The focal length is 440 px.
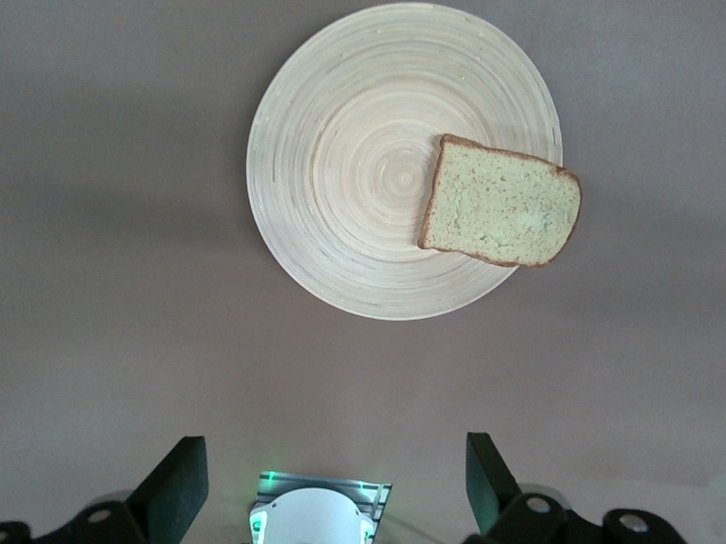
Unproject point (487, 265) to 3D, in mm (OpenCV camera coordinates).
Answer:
(130, -12, 474)

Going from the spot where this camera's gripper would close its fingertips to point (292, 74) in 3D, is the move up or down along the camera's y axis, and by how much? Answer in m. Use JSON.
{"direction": "up", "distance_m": 0.237}

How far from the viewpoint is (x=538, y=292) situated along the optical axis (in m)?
0.53

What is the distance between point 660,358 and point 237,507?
0.64 meters

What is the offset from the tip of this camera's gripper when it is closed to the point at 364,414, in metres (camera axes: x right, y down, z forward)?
(0.008, 0.124, 0.431)

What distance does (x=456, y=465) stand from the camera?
647 mm

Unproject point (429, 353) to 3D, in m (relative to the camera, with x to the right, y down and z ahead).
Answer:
(0.080, 0.097, 0.559)

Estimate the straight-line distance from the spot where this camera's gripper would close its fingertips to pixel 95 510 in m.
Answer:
0.08

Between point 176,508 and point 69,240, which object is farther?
point 69,240

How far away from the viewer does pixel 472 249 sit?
17.84 inches

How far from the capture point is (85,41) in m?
0.39

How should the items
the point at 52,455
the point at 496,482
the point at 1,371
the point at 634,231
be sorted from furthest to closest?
the point at 52,455 → the point at 1,371 → the point at 634,231 → the point at 496,482

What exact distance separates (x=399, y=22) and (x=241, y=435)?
0.53 metres

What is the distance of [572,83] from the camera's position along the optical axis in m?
0.43

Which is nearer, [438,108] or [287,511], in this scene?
[438,108]

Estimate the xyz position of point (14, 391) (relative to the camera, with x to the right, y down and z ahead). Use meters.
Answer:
(-0.444, 0.145, 0.549)

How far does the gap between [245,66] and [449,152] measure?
0.686 feet

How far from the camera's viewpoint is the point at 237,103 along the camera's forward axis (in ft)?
1.39

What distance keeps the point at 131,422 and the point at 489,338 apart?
484 mm

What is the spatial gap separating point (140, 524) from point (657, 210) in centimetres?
55.6

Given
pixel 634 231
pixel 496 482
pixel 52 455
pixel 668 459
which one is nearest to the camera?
pixel 496 482

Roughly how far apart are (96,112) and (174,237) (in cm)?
13.7

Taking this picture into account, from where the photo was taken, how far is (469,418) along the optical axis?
0.61 m

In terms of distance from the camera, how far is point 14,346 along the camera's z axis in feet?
1.71

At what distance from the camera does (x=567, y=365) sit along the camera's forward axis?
1.894 ft

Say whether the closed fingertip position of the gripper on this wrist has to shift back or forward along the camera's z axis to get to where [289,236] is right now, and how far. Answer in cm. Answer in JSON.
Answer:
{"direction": "forward", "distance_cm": 28.5}

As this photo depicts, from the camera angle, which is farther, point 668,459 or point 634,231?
point 668,459
